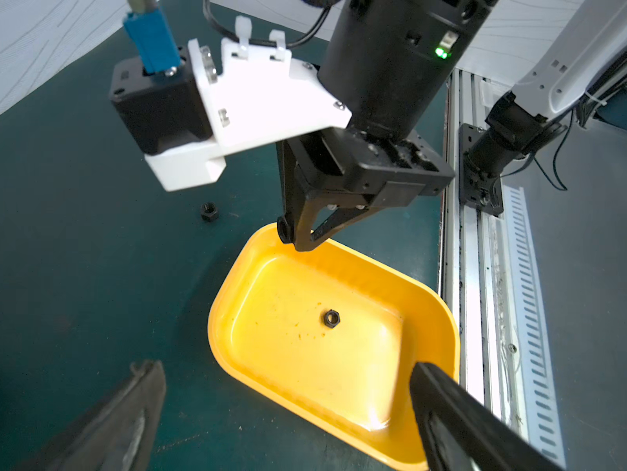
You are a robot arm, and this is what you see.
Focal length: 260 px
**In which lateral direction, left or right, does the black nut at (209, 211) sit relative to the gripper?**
left

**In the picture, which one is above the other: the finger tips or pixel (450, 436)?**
the finger tips

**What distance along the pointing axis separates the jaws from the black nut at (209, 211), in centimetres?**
28.3

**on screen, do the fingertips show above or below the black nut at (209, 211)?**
below

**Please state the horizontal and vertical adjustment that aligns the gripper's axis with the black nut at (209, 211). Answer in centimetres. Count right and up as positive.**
(-11.1, -6.3)

